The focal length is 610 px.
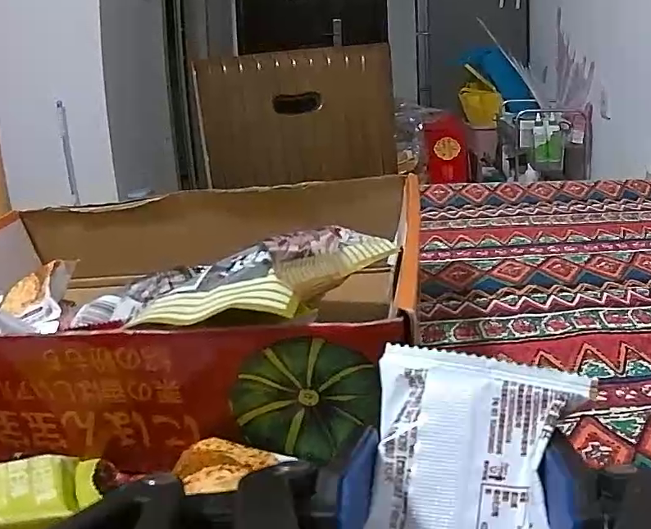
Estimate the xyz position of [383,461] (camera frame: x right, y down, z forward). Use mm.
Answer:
(11, 42, 125)

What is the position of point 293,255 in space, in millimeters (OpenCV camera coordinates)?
(-14, -4, 269)

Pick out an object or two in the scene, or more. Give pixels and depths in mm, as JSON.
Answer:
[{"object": "red-and-orange cardboard box", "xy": [46, 386], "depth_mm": 234}, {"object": "white printed snack packet", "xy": [468, 485], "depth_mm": 118}]

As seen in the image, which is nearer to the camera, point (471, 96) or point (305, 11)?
point (471, 96)

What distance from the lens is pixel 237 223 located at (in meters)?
0.439

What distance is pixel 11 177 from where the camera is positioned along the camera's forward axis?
9.265ft

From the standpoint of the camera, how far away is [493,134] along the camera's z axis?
1.998 meters

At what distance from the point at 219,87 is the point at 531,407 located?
1123 millimetres

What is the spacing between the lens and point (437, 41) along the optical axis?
2.832m

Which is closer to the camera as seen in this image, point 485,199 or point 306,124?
point 485,199

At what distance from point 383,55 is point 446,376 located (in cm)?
113.9

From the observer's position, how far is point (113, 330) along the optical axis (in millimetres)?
219

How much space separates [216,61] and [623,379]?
1.063m

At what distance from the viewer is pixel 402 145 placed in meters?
1.839

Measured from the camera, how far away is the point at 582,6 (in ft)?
6.034

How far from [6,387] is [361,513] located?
19.7cm

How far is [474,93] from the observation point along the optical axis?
2.501m

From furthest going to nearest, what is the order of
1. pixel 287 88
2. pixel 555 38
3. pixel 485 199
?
pixel 555 38, pixel 287 88, pixel 485 199
